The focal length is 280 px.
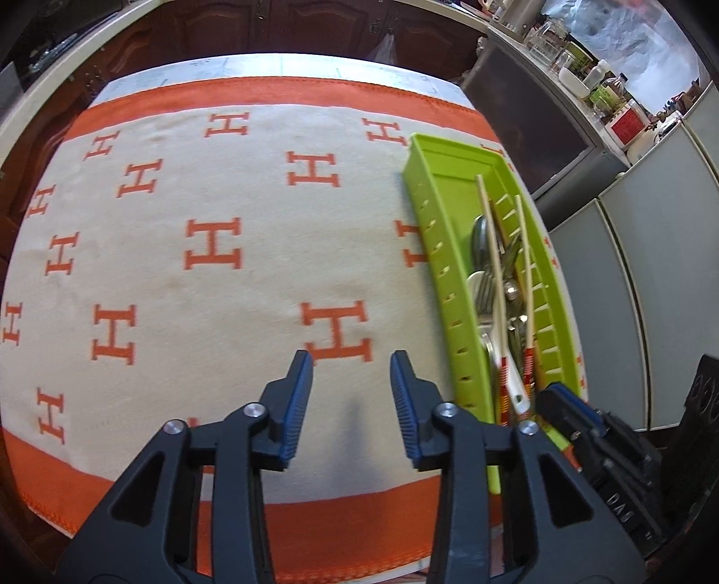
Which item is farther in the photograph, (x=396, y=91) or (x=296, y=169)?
(x=396, y=91)

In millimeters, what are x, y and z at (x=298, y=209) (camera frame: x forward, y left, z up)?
(219, 44, 59)

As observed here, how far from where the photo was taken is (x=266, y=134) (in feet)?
0.799

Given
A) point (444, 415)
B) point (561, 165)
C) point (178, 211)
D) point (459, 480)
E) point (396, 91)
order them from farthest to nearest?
point (561, 165) → point (396, 91) → point (178, 211) → point (444, 415) → point (459, 480)

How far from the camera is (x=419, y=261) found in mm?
228

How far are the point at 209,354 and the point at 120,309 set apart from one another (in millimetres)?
87

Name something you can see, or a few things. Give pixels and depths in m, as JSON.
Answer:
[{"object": "cream cloth", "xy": [252, 287], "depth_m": 0.188}]

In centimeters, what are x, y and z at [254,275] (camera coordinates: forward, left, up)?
(19.1, 7.1, 0.4)

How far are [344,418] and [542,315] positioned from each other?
7.85 inches

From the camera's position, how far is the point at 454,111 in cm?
34.6

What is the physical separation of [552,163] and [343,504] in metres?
0.806

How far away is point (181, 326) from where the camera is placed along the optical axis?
0.543 feet

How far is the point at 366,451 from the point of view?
0.164 meters

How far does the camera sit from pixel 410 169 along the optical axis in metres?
0.240

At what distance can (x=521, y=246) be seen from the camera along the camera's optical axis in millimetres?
227

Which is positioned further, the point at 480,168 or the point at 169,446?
the point at 480,168

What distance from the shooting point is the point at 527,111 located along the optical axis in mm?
568

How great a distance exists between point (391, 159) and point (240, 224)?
166 millimetres
